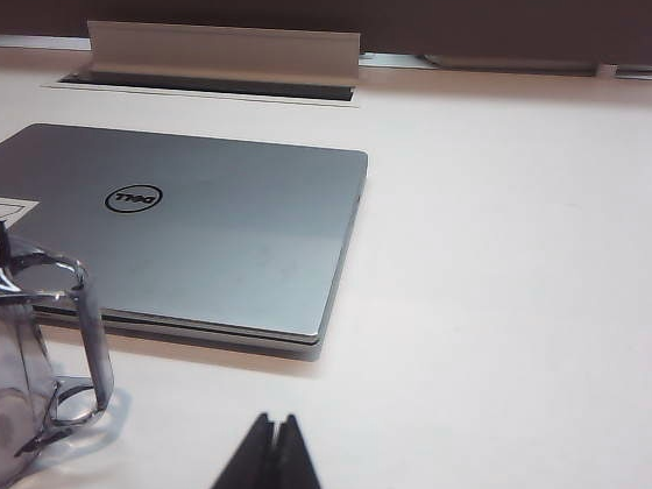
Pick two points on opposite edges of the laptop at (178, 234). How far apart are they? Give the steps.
Physical size ~ 23.4 cm
Edge pixels: (19, 212), (345, 257)
Apparent size = sqrt((345 - 19)**2 + (257 - 212)**2) = 329 px
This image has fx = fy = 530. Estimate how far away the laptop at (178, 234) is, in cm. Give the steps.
Distance from the camera = focal length * physical size / apparent size = 530 * 23.4 / 329 = 37.7 cm
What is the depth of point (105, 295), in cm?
30.4
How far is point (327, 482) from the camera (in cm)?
23.3
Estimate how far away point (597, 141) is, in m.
0.53
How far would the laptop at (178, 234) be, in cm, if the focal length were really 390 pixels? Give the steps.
Distance from the camera = focal length * physical size / apparent size = 390 * 23.4 / 329 = 27.7 cm
